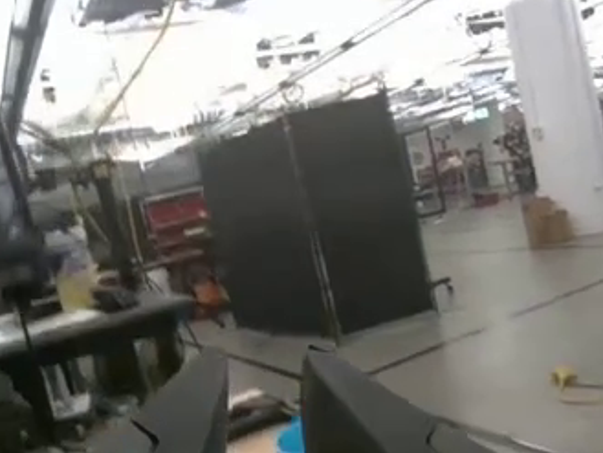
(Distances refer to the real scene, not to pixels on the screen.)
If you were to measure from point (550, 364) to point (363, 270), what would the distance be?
1531 mm

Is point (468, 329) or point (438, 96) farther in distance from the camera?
point (438, 96)

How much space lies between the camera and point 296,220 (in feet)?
14.301

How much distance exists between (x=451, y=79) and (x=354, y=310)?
2.457 metres

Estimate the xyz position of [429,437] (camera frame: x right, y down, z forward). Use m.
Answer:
(0.015, 0.025, 0.073)

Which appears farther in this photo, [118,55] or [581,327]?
[118,55]

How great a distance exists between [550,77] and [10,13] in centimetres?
414.6

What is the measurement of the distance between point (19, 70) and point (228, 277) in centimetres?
236.0

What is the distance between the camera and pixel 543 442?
2453mm

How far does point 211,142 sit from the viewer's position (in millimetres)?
4978

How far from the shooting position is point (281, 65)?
5179 mm

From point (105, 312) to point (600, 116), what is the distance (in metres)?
4.965

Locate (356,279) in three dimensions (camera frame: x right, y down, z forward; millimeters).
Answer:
(380, 391, 4436)

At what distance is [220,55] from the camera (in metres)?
4.958

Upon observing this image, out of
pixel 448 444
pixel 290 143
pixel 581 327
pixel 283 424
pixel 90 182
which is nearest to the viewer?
pixel 448 444

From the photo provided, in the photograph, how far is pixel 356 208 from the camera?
4419mm

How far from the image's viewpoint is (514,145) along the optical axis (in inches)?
231.86

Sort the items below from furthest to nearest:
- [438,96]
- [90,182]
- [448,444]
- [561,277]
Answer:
[438,96], [561,277], [90,182], [448,444]

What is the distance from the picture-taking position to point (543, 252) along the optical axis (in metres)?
5.621

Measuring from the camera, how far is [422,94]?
5606 millimetres

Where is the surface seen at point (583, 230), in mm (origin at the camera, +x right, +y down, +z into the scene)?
(2287, 44, 5334)

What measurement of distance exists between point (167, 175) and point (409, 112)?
2.238m

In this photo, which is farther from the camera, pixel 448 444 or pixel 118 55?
pixel 118 55
